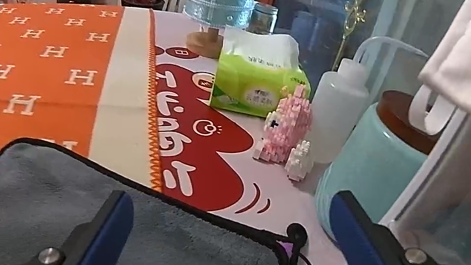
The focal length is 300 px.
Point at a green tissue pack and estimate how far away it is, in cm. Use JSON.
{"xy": [258, 69], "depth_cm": 40.9}
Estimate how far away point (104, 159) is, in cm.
29.1
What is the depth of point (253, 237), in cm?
24.1
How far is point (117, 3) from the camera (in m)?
1.834
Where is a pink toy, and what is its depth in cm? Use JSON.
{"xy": [286, 127], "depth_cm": 31.7}
